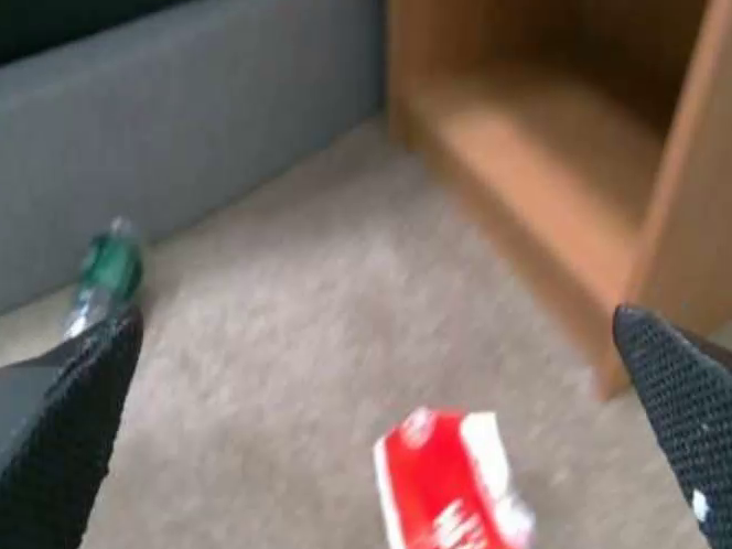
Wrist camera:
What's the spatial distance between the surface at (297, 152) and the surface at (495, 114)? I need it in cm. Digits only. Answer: 24.8
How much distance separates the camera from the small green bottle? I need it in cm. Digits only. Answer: 52.5
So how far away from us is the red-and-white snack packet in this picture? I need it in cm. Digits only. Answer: 36.8
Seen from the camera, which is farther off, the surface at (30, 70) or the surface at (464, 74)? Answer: surface at (464, 74)
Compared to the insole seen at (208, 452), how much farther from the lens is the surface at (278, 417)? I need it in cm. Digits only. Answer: No insole visible.
